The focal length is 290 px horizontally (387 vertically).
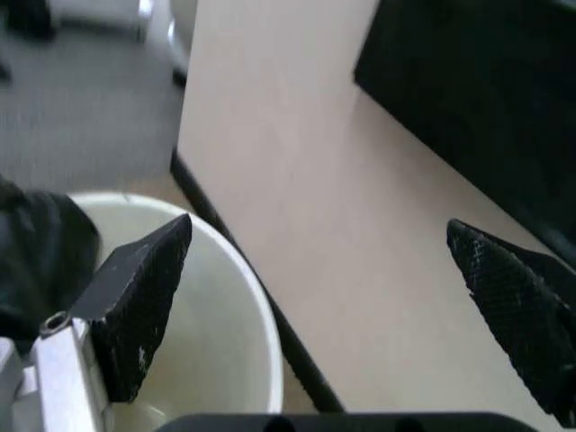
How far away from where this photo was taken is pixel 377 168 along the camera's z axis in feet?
1.298

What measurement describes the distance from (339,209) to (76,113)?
32.05 inches

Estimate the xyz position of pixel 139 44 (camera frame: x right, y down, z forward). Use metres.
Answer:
(-0.638, -0.567, 1.276)

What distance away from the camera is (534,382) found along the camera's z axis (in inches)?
3.12

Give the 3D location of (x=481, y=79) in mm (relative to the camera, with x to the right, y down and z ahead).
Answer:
(181, -95, 267)

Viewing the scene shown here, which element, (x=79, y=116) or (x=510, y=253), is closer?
(x=510, y=253)

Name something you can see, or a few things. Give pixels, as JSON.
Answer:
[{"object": "bag", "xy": [40, 261]}]

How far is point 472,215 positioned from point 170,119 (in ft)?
3.128

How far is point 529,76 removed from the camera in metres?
0.245

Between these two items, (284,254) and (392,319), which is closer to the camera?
(392,319)

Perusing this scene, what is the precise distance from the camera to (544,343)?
0.247ft

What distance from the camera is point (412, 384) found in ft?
1.319

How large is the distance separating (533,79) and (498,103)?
0.026 m

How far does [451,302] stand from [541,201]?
5.35 inches

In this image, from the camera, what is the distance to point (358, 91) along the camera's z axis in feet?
1.300

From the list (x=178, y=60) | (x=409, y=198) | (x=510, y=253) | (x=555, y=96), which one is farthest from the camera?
(x=178, y=60)

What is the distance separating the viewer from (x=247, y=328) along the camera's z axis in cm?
29.2

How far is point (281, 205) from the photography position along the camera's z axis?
530 millimetres
